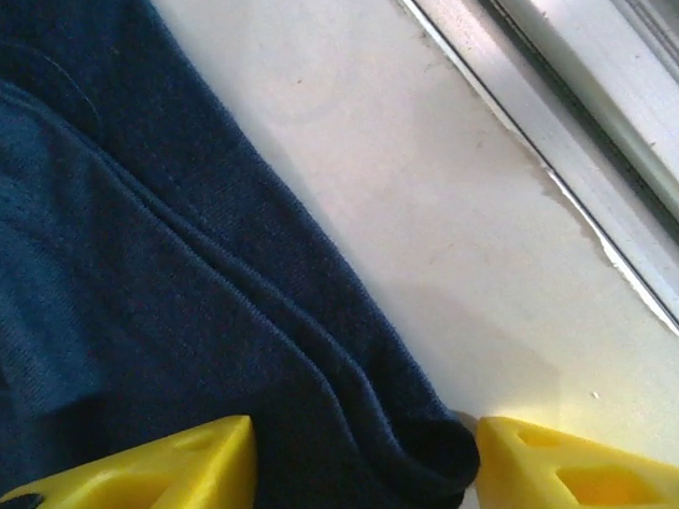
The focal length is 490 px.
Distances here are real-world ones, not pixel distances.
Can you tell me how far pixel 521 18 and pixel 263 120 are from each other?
0.045 metres

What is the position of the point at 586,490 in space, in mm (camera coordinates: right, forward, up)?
(36, 70, -35)

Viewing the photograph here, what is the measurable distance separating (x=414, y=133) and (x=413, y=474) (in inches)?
2.46

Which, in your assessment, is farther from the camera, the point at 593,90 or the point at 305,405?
the point at 305,405

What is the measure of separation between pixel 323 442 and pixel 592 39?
0.268 feet

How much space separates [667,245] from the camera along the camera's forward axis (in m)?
0.073

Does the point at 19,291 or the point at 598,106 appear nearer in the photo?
the point at 598,106

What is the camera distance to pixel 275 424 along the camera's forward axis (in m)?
0.095

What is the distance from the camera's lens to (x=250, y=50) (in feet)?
0.278

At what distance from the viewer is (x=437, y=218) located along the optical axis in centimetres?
8.2

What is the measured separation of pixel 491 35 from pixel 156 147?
61 millimetres

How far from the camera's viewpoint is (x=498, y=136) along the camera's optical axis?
0.077m

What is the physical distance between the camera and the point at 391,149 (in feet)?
0.269

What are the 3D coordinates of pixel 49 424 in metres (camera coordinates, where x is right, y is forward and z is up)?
(-0.059, 0.101, -0.035)

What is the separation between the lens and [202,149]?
0.294 feet

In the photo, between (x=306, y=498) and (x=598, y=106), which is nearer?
(x=598, y=106)

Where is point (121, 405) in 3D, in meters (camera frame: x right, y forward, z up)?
(-0.044, 0.100, -0.031)

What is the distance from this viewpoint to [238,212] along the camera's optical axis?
0.090m

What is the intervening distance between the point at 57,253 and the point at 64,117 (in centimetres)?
2.6

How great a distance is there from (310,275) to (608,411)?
5.7 cm

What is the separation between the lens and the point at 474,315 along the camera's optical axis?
0.085 meters
